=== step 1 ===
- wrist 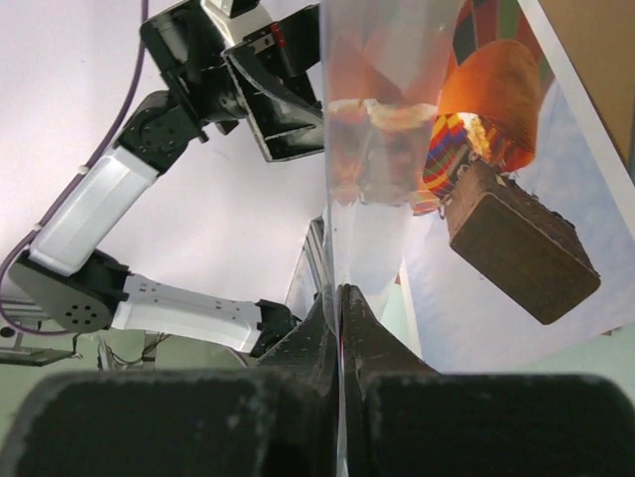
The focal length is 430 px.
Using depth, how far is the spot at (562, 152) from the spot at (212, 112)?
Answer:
33.5 centimetres.
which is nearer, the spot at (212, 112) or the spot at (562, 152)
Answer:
The spot at (562, 152).
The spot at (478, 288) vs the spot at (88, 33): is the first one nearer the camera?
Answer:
Yep.
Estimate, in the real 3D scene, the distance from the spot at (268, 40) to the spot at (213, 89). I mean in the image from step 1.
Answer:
8.2 centimetres.
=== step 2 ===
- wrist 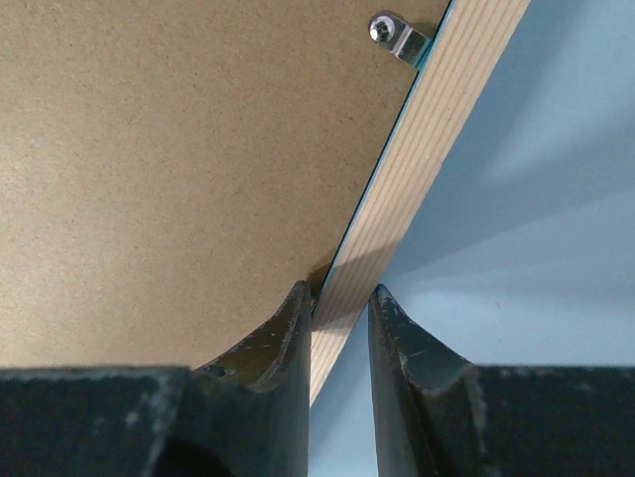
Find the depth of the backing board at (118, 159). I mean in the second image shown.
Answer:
14.3 centimetres.
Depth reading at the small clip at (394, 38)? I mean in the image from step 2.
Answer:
11.5 centimetres.
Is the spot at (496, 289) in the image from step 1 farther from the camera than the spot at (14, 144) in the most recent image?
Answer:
Yep.
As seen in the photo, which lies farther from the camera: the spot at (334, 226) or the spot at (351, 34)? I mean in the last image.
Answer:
The spot at (334, 226).
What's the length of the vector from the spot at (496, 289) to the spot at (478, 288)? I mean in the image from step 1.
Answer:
2.5 centimetres.
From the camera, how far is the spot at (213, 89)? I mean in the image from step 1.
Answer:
43.6 centimetres.
